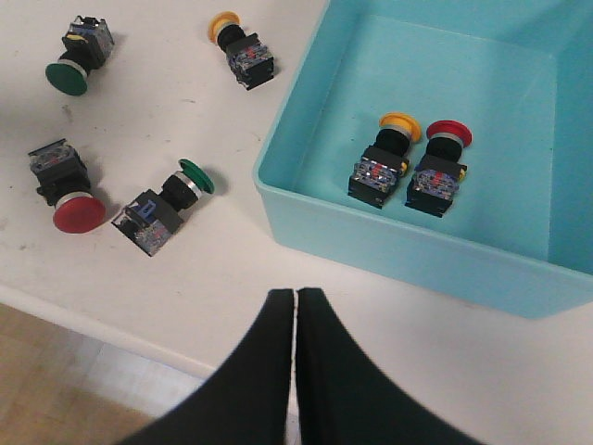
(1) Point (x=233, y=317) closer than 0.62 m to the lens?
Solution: Yes.
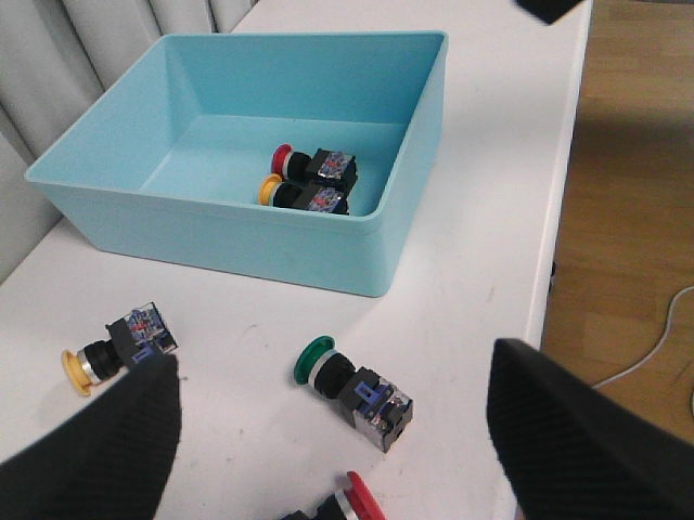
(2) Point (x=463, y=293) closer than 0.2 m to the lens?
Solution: No.
